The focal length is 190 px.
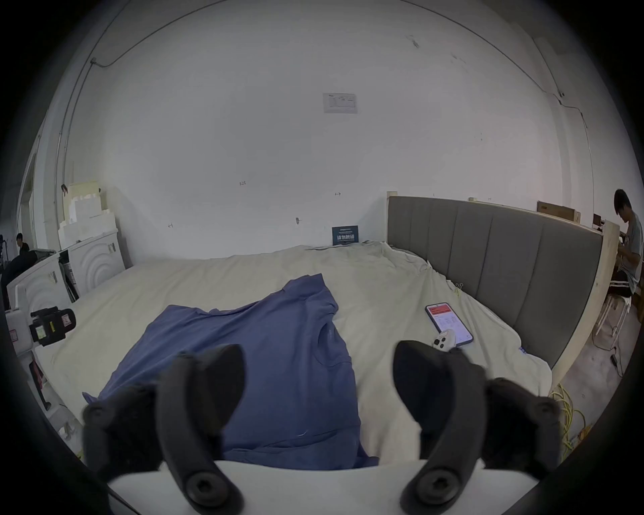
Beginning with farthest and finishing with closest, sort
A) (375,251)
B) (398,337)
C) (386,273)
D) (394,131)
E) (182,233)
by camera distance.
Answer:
(182,233), (394,131), (375,251), (386,273), (398,337)

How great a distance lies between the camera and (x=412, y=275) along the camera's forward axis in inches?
26.05

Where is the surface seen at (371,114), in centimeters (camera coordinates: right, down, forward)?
(33.1, -96.1, 101.8)

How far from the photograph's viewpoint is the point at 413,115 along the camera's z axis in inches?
40.16

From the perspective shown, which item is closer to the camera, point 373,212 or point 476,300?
point 476,300

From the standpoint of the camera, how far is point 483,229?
0.404 metres

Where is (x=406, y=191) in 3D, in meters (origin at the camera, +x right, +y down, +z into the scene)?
(0.587, -0.465, 1.201)

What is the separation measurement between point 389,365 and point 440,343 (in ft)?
0.407

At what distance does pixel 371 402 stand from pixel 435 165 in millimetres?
1496

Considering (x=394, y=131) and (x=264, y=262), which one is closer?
(x=264, y=262)

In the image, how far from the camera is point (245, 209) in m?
1.154

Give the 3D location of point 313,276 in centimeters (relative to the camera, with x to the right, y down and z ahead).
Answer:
(-3.2, 6.2, 64.4)

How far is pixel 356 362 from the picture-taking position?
1.167 ft

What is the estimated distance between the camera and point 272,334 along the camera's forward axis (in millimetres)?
446

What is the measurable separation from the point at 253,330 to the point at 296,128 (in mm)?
1159

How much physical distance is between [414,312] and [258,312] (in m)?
0.441

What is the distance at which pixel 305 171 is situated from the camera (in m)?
1.119

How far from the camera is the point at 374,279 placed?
68.3 cm

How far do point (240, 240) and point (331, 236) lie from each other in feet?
2.007

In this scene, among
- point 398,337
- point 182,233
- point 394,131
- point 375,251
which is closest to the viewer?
point 398,337

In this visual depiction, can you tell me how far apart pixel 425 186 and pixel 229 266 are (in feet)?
4.594

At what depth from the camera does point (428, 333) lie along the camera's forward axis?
0.399m

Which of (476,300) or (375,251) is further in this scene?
(375,251)
